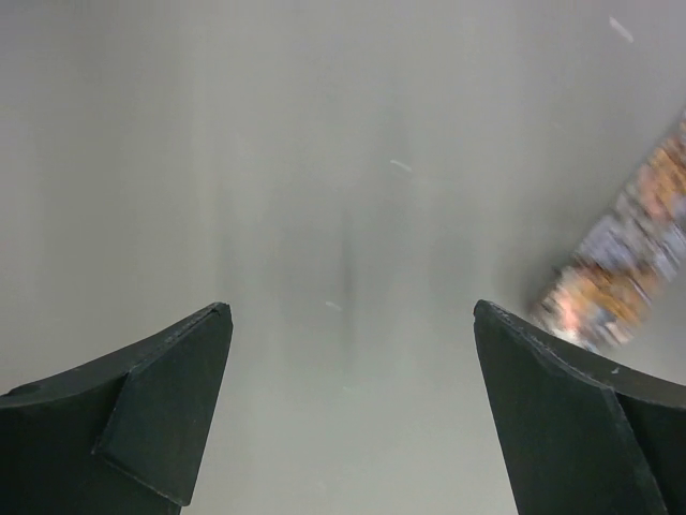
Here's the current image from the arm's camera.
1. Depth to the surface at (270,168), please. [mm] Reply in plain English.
The surface at (270,168) has a depth from the camera of 250 millimetres.
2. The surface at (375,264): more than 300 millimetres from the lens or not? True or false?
False.
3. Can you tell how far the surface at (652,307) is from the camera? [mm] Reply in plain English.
The range from the camera to the surface at (652,307) is 254 millimetres.
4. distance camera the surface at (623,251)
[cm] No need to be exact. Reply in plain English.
In camera coordinates, the surface at (623,251) has a depth of 24 centimetres.
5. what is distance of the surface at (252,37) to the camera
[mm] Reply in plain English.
In this image, the depth of the surface at (252,37) is roughly 247 millimetres.
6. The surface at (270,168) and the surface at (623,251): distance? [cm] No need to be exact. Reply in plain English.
The surface at (623,251) lies at a distance from the surface at (270,168) of about 21 centimetres.
